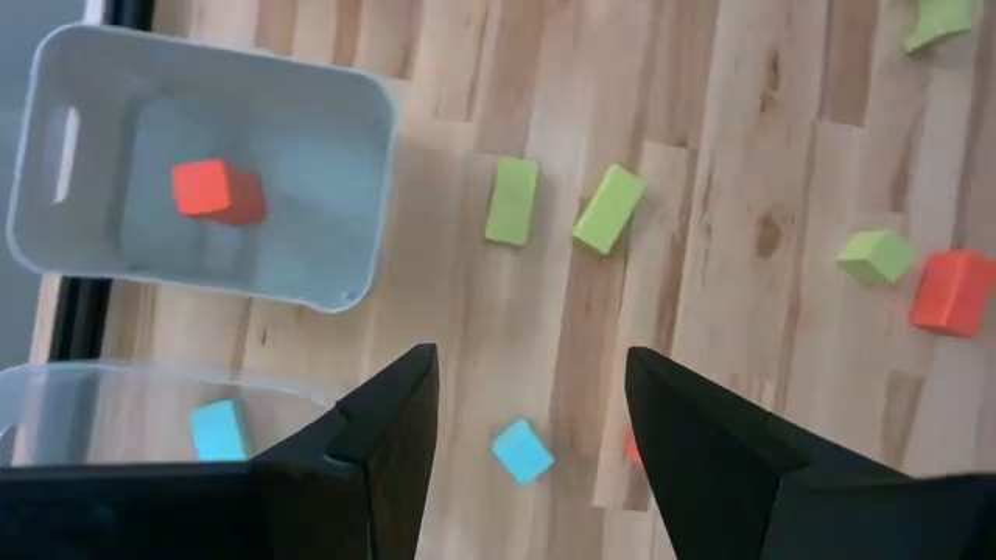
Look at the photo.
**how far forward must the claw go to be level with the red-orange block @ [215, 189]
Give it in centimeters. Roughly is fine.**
19 centimeters

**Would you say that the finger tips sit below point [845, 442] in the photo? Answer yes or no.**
no

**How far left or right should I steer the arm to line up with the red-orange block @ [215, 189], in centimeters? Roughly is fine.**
left: 18 centimeters

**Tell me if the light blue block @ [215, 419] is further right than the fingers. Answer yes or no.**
no

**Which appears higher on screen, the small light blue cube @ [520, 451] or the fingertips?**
the fingertips

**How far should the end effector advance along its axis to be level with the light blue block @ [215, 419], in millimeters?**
183 millimeters

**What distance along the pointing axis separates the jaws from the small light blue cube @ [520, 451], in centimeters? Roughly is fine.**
18 centimeters

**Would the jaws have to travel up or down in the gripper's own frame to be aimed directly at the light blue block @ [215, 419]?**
down

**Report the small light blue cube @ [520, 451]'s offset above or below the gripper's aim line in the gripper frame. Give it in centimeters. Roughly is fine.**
down: 17 centimeters

